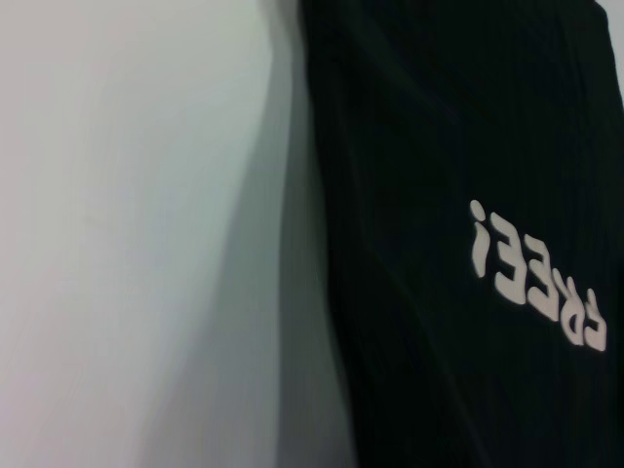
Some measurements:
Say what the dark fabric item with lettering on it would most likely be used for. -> Most likely wearing, as clothing
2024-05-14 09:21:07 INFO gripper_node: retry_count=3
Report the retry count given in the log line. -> The retry count is 3.
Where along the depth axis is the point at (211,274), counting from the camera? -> 19.4 cm
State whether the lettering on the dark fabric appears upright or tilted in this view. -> The lettering appears tilted.
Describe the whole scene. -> A piece of black fabric with pale lettering, which looks like a garment, fills the right side of the view. The left side is a plain, pale grey-white surface with a soft shadow along the fabric's edge. The image is slightly blurry and no other objects are clearly visible.
